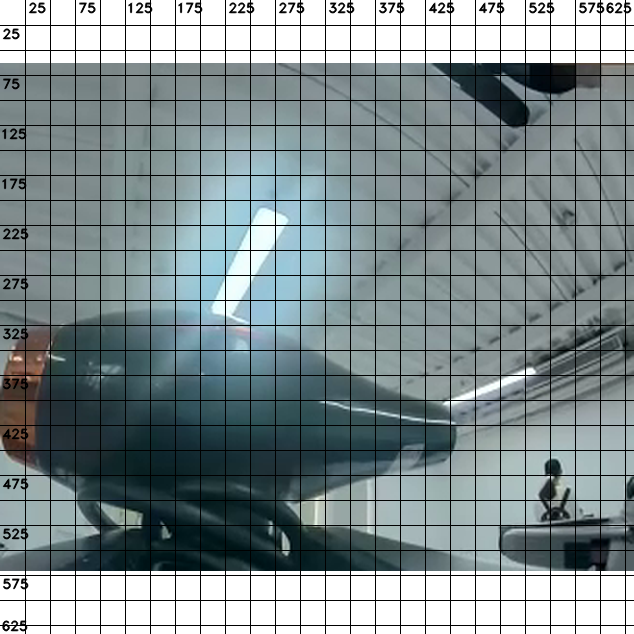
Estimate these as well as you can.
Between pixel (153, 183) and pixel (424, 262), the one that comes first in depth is pixel (153, 183).
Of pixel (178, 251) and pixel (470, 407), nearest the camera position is pixel (178, 251).
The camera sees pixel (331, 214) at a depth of 2.00 m.
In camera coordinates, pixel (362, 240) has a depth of 2.19 m.
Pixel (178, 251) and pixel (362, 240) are 1.36 m apart.
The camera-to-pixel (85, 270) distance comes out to 2.11 m.
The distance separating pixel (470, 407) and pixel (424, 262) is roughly 3.61 m.
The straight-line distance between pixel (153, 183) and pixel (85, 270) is 1.18 m.
